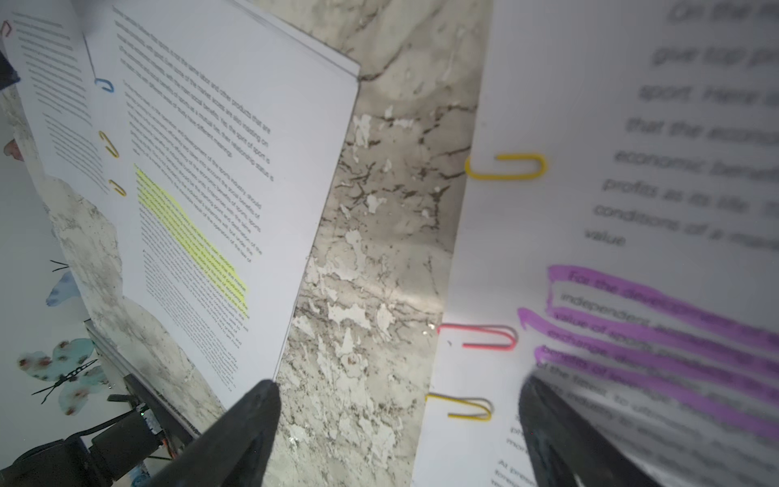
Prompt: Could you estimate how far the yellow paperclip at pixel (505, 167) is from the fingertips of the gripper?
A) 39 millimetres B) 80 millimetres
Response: B

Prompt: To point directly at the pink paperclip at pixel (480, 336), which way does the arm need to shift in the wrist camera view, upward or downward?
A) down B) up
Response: B

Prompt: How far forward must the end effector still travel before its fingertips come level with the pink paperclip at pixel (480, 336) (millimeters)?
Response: 13 millimetres

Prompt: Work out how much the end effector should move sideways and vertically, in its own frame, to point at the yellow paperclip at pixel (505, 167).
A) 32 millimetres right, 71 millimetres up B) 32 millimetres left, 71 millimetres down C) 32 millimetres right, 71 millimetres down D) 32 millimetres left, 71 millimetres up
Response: A

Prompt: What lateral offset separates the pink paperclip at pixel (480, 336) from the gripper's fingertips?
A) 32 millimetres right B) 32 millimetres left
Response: A

